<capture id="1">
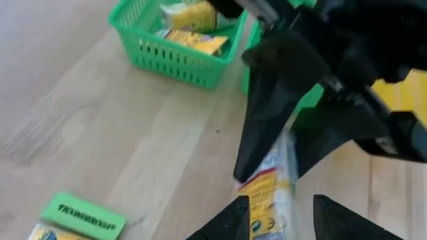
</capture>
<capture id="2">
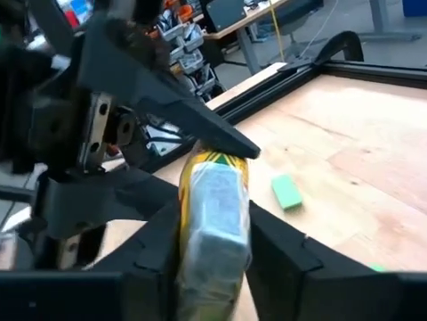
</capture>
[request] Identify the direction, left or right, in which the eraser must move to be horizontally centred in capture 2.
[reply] left
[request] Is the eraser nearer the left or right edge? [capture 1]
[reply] left
